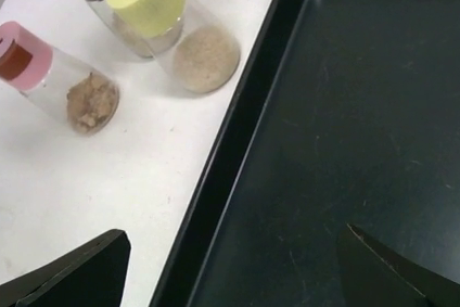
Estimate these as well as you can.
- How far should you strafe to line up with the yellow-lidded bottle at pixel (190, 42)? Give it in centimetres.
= left: 3.5
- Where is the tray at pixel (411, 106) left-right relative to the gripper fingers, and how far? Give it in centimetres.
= right: 11.6
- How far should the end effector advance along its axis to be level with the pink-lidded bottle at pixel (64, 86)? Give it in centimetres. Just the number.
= 22.2
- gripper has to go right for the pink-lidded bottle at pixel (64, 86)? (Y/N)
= N
